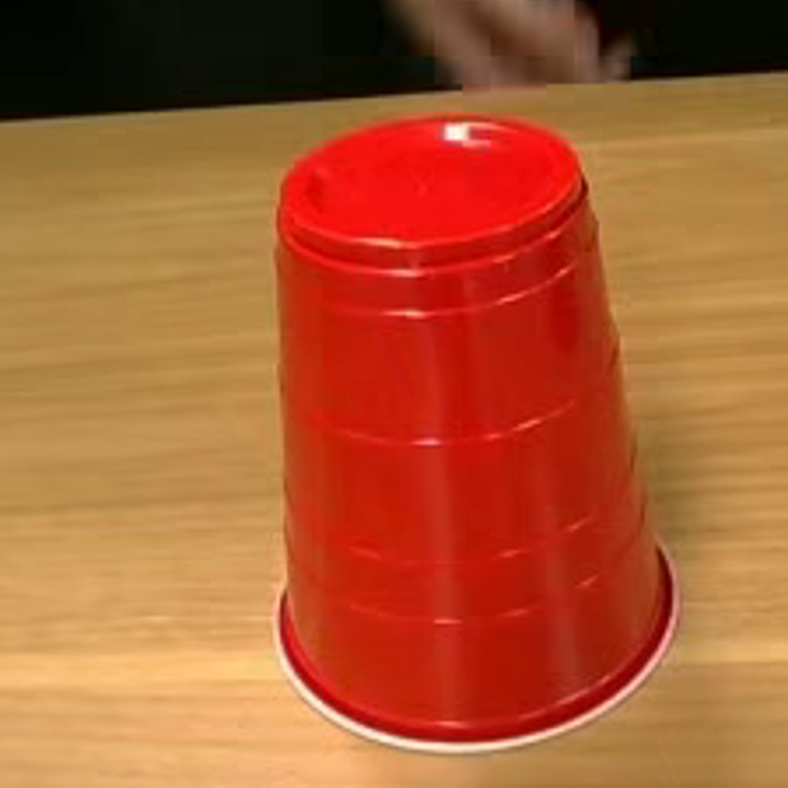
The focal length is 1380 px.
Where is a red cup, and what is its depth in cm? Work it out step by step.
Location: (478, 600)
Edges: (476, 120), (476, 747)
Span in the image = 747 - 120 = 627 px
Physical span ≈ 13.4 cm
Distance from the camera = focal length · physical span / span in the image = 1380 · 13.4 / 627 = 29.5 cm
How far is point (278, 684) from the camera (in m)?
0.315
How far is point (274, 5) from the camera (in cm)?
72.3
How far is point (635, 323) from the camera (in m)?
0.435
